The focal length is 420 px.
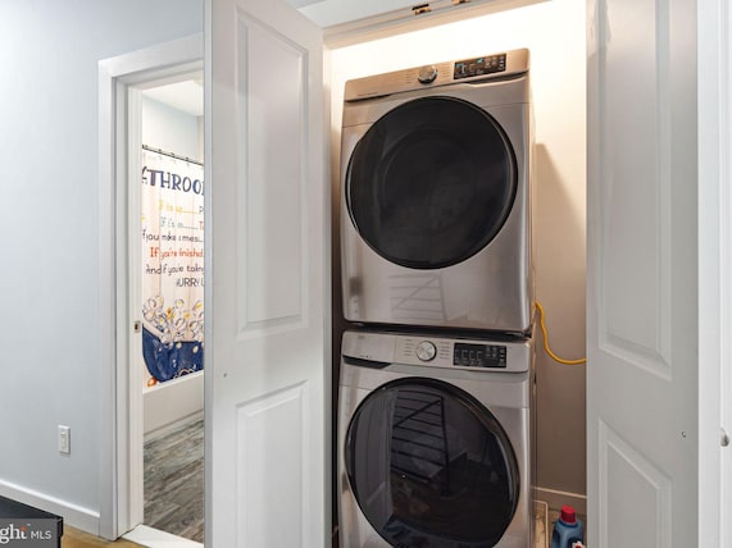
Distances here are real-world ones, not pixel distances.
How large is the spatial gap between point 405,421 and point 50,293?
6.15 ft

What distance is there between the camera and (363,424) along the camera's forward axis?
147 centimetres

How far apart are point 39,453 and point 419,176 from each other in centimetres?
232

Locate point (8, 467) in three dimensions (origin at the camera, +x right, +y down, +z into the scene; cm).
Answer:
(-188, 102, 226)

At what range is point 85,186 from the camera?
2008 millimetres

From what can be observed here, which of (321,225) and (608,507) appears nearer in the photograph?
(608,507)

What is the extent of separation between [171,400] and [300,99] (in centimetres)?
264

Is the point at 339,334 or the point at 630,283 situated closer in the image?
the point at 630,283

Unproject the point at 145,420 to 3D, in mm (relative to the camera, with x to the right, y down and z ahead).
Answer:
(-1507, 1006, 2917)

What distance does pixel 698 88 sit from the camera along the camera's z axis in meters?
0.67

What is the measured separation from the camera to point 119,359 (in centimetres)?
192

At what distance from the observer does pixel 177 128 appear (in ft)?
11.9

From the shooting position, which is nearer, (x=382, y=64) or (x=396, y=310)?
(x=396, y=310)

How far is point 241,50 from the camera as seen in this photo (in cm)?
115

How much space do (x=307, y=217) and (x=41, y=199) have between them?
1599 millimetres

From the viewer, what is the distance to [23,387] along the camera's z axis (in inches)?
87.0

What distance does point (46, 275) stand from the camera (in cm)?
213

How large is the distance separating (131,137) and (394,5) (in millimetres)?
1336

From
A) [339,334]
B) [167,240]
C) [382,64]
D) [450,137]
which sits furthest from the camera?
[167,240]

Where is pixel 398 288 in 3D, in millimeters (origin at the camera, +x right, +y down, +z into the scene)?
(112, 51, 1443)

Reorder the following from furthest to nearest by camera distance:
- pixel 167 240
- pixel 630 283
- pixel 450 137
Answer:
pixel 167 240, pixel 450 137, pixel 630 283

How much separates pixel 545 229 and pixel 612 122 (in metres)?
1.01

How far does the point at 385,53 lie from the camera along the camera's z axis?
85.0 inches
